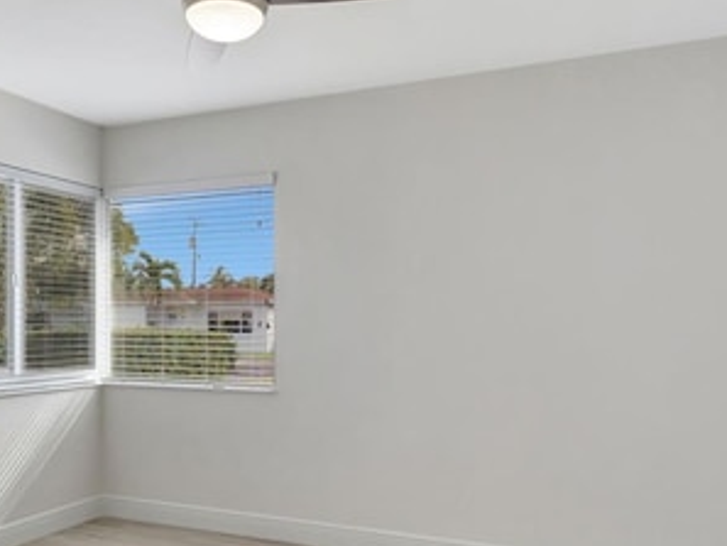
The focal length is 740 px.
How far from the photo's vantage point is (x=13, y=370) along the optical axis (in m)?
4.10

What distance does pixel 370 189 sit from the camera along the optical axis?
4.13 metres

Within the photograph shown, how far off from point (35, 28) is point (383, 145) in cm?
184

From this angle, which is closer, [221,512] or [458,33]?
[458,33]

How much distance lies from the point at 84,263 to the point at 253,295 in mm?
1228

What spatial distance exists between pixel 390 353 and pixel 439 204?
836mm

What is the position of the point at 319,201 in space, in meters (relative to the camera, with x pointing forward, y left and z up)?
(4.24, 0.27, 0.39)

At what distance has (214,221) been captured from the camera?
14.9ft

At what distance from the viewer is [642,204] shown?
367 centimetres

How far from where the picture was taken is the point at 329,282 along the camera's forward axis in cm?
419

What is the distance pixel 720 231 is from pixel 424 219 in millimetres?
1363

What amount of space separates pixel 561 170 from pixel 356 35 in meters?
1.22

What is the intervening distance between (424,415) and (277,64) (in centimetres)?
195

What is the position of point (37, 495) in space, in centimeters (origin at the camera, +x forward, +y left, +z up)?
(411, 194, -133)

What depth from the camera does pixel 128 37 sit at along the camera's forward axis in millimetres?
3299

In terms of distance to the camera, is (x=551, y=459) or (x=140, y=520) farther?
(x=140, y=520)

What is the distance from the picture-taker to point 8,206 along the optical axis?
13.5ft

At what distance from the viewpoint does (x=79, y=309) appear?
15.2 feet

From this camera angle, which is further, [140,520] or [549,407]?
[140,520]

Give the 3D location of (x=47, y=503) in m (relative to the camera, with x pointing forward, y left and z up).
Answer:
(4.19, 1.92, -1.39)

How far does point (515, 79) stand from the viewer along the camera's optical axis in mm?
3908
